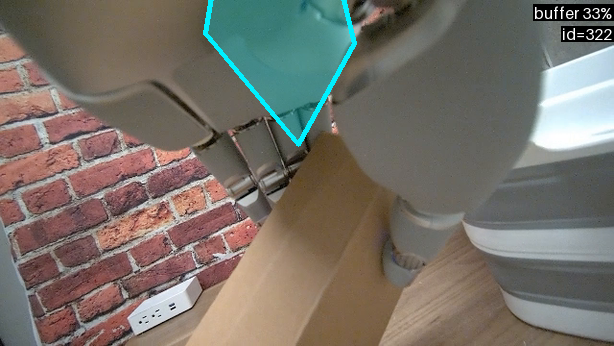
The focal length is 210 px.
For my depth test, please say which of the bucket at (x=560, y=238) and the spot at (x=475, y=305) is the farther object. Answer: spot at (x=475, y=305)
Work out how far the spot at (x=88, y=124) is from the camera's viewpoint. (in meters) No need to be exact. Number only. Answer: 0.54
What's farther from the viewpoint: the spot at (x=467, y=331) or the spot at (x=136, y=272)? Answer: spot at (x=136, y=272)
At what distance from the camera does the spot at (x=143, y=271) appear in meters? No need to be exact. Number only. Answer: 0.57
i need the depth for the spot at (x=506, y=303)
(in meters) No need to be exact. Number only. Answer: 0.23
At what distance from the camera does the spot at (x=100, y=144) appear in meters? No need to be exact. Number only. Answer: 0.54
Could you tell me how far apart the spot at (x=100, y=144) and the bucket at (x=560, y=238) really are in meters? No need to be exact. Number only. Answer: 0.83
